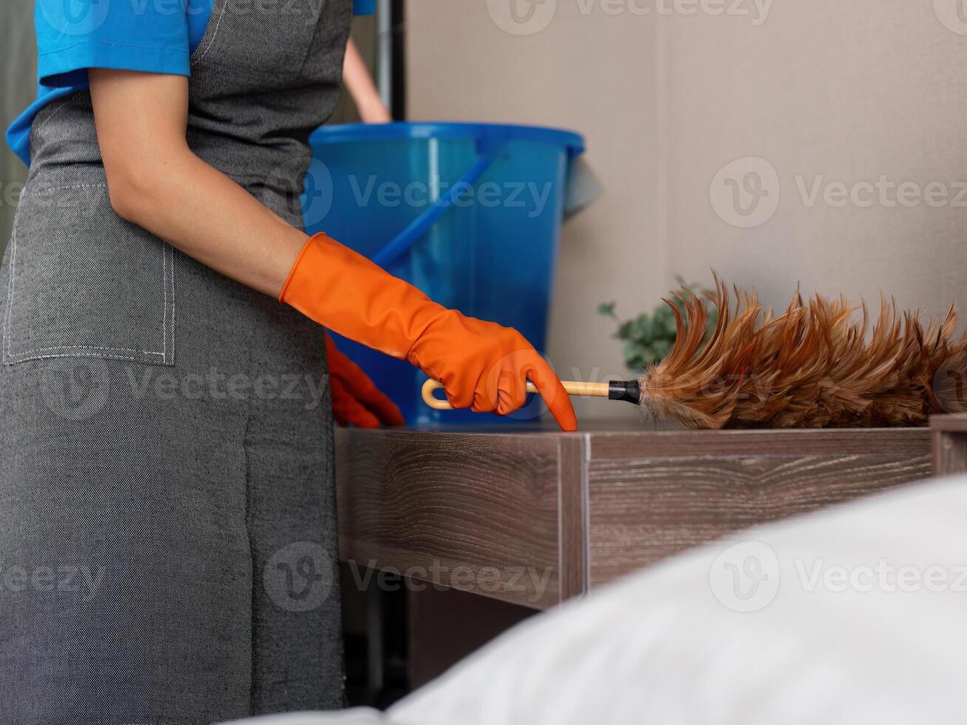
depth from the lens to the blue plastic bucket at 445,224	1710 millimetres.
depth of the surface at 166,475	1310 millimetres.
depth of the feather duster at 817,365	1325 millimetres.
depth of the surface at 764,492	1232 millimetres.
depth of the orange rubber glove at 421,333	1350 millimetres.
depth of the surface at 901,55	1557 millimetres.
